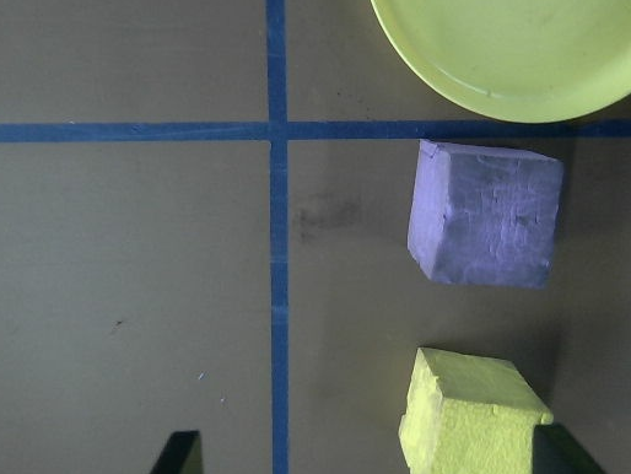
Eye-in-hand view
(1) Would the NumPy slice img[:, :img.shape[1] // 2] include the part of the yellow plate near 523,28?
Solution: no
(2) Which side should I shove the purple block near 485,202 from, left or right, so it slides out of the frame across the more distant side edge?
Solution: right
